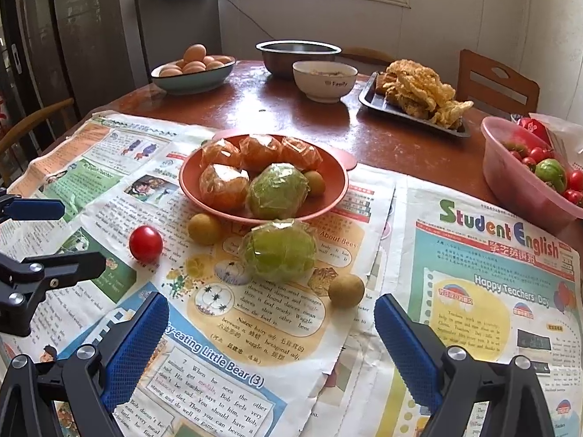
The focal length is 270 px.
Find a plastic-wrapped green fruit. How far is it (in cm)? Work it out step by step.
Pixel: (277, 193)
Endpoints: (248, 191), (308, 191)
Span in pixels = 308 − 248 = 60 px
Physical span ≈ 4.8 cm
Distance from the camera = focal length × physical span ÷ span in pixels = 270 × 4.8 ÷ 60 = 21.6 cm
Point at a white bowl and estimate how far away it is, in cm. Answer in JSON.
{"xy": [326, 82], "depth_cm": 38.0}
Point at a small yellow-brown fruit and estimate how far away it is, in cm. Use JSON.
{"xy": [345, 291], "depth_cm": 16.7}
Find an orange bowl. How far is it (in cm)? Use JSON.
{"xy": [331, 168], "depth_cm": 25.3}
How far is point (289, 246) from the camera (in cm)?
17.0
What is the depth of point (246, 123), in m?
0.370
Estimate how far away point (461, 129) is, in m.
0.357
